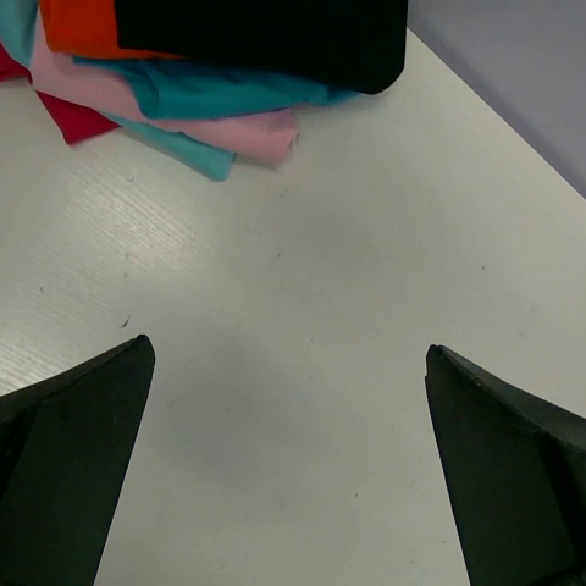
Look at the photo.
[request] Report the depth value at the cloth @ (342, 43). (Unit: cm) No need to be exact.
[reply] Roughly 38 cm from the viewpoint.
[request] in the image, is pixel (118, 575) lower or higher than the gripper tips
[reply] Pixel (118, 575) is lower in the image.
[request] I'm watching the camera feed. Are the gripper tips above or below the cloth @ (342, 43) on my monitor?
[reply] The gripper tips appear below the cloth @ (342, 43) in the image.
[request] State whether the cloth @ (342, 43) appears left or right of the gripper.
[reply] Right, judging by the image.
